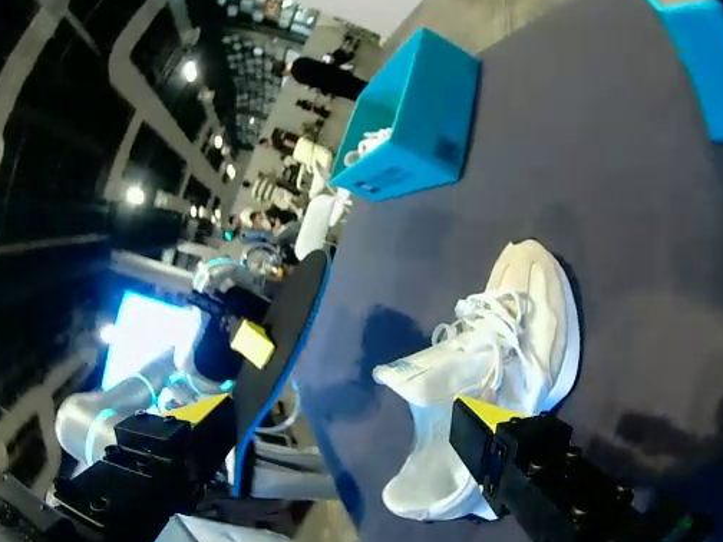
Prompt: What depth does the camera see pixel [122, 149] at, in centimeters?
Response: 462 cm

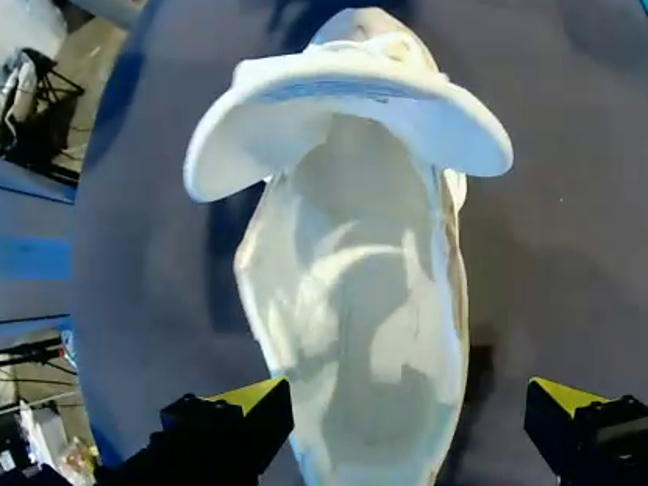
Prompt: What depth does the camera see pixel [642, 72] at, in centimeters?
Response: 17 cm

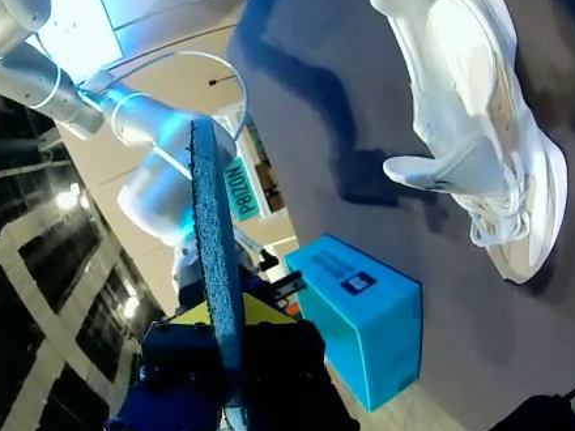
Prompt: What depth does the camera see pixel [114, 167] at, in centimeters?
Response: 183 cm

